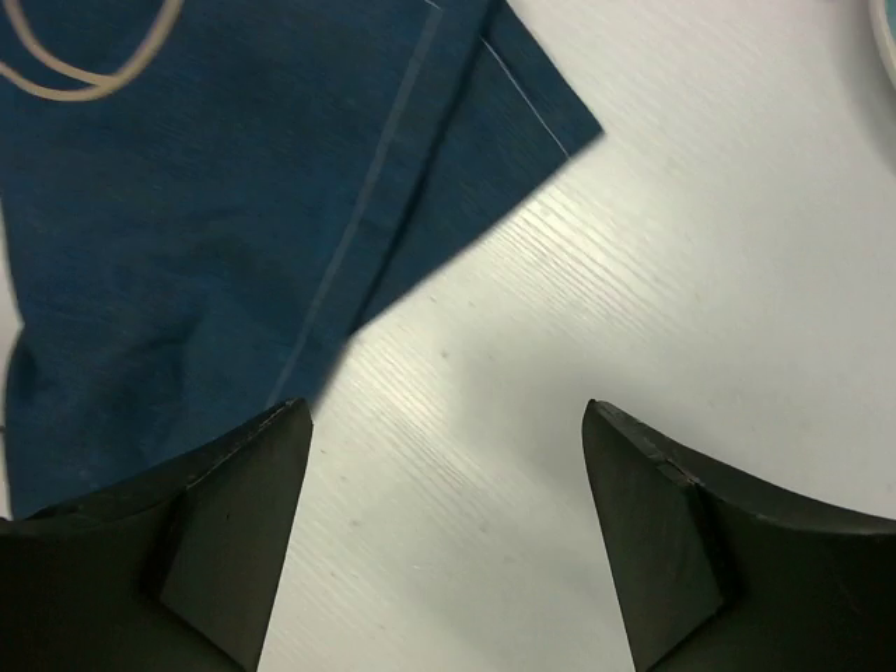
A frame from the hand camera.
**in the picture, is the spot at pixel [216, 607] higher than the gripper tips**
no

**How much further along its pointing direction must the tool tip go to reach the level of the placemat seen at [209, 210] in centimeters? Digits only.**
13.6

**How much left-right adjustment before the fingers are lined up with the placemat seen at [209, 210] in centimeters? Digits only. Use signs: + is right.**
-11.4

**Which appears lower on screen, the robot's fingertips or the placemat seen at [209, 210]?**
the robot's fingertips

